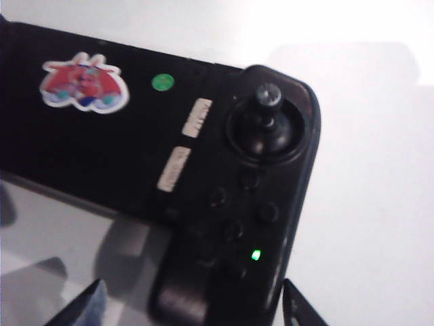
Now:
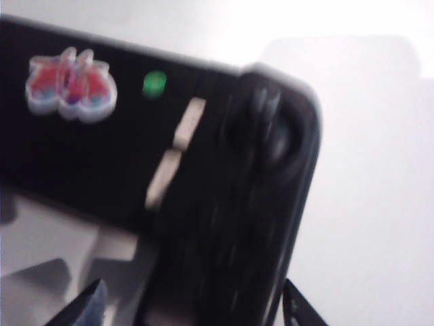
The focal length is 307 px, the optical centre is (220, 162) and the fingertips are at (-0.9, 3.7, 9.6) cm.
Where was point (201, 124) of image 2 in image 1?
[207, 123]
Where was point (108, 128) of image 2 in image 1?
[119, 123]
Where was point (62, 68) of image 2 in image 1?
[74, 73]
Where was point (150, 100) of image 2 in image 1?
[159, 99]
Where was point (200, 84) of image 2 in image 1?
[205, 85]
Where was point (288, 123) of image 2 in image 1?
[290, 118]
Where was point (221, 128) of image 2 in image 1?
[226, 125]
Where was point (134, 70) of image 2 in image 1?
[143, 74]
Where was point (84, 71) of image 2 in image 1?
[96, 75]
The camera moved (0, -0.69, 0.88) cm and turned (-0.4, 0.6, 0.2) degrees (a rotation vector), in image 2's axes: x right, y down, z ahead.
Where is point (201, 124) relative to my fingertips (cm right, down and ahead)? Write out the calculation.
Same point in image 1: (207, 123)
Lens distortion: small
Corrected for the turn = (207, 123) rotated by (0.4, -0.6, -0.2) degrees = (204, 121)
Shift in x = 204 - 201 = 3 px, too small to triangulate
Estimated depth ~ 11.5 cm
Right of the camera = (x - centre x) * depth / focal length = (201 - 220) * 11.5 / 307 = -0.7 cm
Down from the camera = (y - centre y) * depth / focal length = (124 - 162) * 11.5 / 307 = -1.4 cm
From the fingertips = (right, down, depth) - fingertips = (-0.7, -1.4, 11.5) - (-0.9, 3.7, 9.6) = (0.2, -5.1, 1.9) cm
Between the fingers? no
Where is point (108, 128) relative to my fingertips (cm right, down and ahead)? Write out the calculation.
Same point in image 1: (119, 123)
Lens distortion: small
Corrected for the turn = (119, 123) rotated by (0.4, -0.6, -0.2) degrees = (115, 121)
Shift in x = 115 - 108 = 7 px, too small to triangulate
Estimated depth ~ 12.2 cm
Right of the camera = (x - centre x) * depth / focal length = (108 - 220) * 12.2 / 307 = -4.5 cm
Down from the camera = (y - centre y) * depth / focal length = (128 - 162) * 12.2 / 307 = -1.4 cm
From the fingertips = (right, down, depth) - fingertips = (-4.5, -1.4, 12.2) - (-0.9, 3.7, 9.6) = (-3.6, -5.1, 2.6) cm
Between the fingers? no
